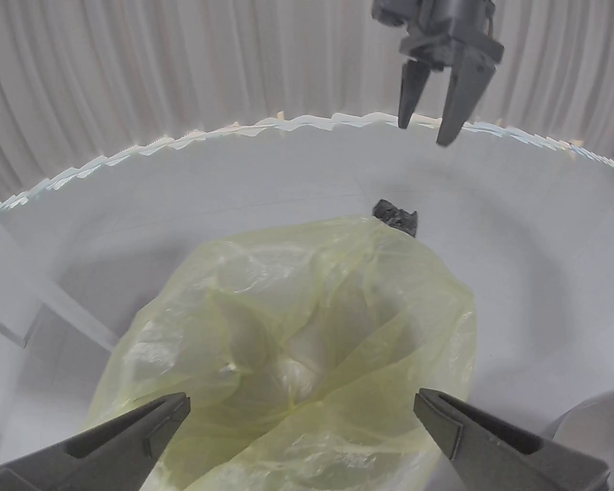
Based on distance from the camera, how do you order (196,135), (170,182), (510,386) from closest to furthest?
1. (510,386)
2. (170,182)
3. (196,135)

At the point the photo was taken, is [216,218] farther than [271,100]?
No

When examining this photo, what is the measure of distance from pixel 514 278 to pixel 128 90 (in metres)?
1.609

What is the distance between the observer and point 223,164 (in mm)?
905

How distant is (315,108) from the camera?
1.184 metres

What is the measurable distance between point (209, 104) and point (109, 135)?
57.7cm

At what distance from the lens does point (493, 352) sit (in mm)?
377

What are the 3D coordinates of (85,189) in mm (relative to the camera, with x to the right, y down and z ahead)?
(-1045, -296, 910)

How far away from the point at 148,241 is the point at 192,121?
77.7 centimetres

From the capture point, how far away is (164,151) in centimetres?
108.6

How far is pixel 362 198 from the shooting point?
70.9 cm

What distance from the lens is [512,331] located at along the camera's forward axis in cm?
40.3

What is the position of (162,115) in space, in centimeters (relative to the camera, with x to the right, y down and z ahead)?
(-68.6, -64.4, 102.1)

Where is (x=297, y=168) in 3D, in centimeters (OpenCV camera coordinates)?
(-3.1, -26.7, 84.4)

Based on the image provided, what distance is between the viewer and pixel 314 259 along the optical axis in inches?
8.38

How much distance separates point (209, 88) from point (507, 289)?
131.9 centimetres

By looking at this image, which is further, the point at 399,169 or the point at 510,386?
the point at 399,169

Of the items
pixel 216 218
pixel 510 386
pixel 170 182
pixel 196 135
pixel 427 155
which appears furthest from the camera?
pixel 196 135

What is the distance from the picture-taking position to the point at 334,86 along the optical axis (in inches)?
43.40

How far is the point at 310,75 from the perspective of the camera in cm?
106.8

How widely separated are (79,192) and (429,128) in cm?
179.5

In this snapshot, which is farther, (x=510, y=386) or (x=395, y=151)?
(x=395, y=151)

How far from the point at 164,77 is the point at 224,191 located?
2.370 feet
